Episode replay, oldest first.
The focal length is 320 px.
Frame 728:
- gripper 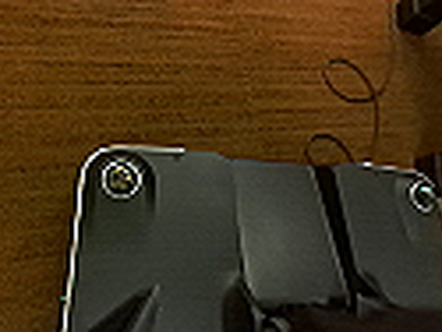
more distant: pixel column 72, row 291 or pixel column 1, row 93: pixel column 1, row 93
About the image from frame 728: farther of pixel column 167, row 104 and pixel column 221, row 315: pixel column 167, row 104
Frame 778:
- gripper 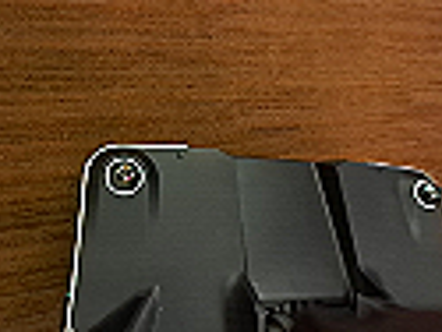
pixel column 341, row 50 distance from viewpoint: 104.4 cm
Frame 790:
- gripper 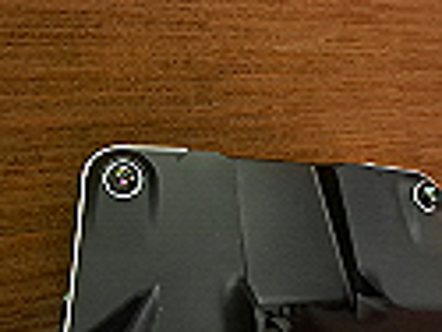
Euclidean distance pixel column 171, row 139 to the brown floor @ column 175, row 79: 16.4 cm
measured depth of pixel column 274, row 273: 48.2 cm
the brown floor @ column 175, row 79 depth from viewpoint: 81.9 cm
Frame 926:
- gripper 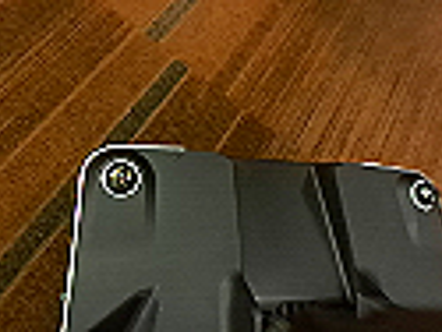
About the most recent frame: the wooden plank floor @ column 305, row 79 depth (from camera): 100.1 cm
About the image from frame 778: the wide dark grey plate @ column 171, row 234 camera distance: 43.1 cm
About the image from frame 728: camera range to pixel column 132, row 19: 83.4 cm
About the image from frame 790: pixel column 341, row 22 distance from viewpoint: 108.3 cm
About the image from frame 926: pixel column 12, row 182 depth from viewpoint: 65.5 cm
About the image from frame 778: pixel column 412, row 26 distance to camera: 119.4 cm
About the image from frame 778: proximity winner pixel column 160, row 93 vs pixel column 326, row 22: pixel column 160, row 93
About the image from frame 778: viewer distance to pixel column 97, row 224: 40.9 cm
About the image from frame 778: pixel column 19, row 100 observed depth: 68.5 cm
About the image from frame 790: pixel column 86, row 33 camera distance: 77.1 cm
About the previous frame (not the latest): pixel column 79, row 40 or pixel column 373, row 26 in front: pixel column 79, row 40
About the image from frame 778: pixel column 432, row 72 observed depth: 116.6 cm
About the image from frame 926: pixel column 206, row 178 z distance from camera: 48.3 cm
